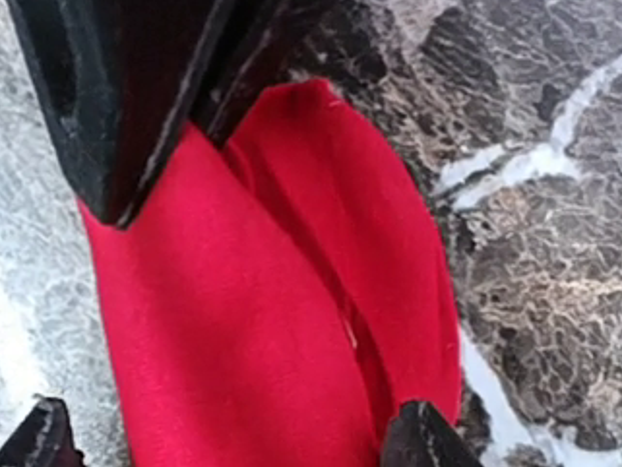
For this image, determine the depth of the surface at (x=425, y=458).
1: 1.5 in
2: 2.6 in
2
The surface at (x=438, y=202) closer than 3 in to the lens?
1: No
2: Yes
1
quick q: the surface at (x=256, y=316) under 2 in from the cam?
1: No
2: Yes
1
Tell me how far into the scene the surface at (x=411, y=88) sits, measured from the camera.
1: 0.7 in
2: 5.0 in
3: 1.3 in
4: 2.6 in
2
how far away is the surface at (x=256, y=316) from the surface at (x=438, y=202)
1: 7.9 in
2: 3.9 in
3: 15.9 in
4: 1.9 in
4
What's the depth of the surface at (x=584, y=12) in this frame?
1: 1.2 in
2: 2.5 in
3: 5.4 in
3
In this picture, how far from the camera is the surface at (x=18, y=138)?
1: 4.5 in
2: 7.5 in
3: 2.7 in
1
